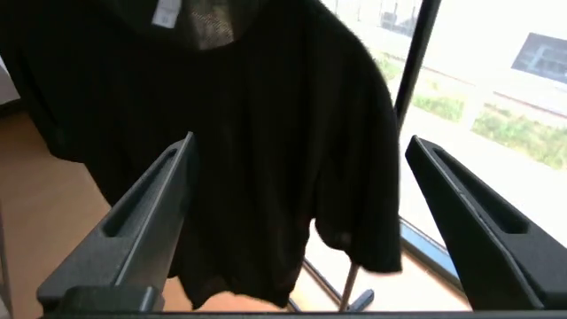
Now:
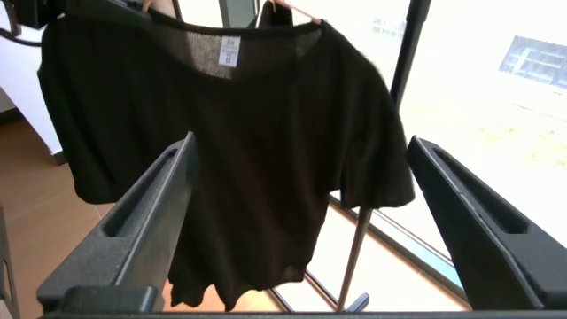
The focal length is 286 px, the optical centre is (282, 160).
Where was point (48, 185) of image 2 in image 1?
[57, 177]
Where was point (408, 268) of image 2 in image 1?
[413, 267]
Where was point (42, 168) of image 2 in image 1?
[52, 160]
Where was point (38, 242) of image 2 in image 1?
[47, 232]
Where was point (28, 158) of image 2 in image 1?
[38, 150]
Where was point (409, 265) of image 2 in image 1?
[414, 264]
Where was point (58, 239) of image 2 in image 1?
[65, 230]
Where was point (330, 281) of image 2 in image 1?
[333, 278]
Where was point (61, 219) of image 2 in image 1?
[69, 210]
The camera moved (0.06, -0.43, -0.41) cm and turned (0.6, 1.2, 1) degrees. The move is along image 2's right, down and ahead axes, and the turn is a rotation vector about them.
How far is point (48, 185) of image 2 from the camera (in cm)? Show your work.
Match in image 1: (57, 177)
Lens distortion: small
With the camera's turn undone = (57, 177) rotated by (-0.6, -1.2, -1) degrees = (47, 184)
Shift in x = 47 - 48 = -1 px, too small to triangulate
Depth by eye ≈ 158.9 cm
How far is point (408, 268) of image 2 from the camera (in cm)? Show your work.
Match in image 1: (413, 267)
Lens distortion: small
With the camera's turn undone = (413, 267) rotated by (-0.6, -1.2, -1) degrees = (408, 267)
Shift in y = 267 - 268 = -1 px, too small to triangulate
Depth by eye ≈ 124.2 cm
